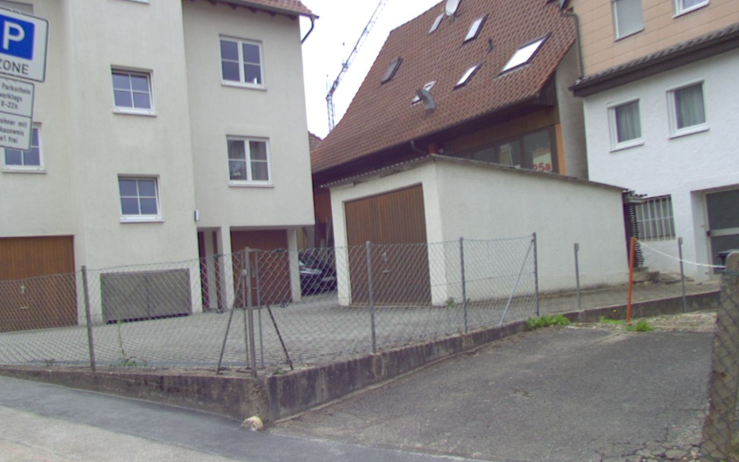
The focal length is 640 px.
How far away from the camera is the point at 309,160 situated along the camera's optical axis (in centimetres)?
1919

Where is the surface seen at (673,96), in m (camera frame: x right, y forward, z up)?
(6.93, 15.75, 3.00)

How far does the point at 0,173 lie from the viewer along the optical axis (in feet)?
45.0

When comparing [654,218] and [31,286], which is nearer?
[31,286]

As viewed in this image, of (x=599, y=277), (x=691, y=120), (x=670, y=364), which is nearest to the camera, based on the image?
(x=670, y=364)

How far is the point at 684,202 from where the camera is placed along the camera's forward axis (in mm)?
15434

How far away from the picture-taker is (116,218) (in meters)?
14.4

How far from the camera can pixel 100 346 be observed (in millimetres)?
8947

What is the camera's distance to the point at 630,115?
16847 mm

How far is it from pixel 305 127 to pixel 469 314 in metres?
11.6

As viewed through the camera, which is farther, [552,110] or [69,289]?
[552,110]

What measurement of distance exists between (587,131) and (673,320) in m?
11.0

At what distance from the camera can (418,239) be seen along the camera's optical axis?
11.5 metres

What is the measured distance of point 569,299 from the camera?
10164mm

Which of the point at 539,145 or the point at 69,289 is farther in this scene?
the point at 539,145

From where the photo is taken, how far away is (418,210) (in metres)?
11.5

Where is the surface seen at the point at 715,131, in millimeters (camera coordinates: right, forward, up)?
(7459, 14925, 2089)

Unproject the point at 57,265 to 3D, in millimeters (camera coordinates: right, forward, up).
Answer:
(-7407, 14452, -795)

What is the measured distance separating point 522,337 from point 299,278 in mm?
13077

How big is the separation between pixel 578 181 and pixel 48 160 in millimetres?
11759

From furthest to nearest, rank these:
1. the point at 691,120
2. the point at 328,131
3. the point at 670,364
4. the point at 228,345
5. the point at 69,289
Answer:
1. the point at 328,131
2. the point at 691,120
3. the point at 69,289
4. the point at 228,345
5. the point at 670,364

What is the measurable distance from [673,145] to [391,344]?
465 inches

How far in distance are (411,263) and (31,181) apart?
910 cm
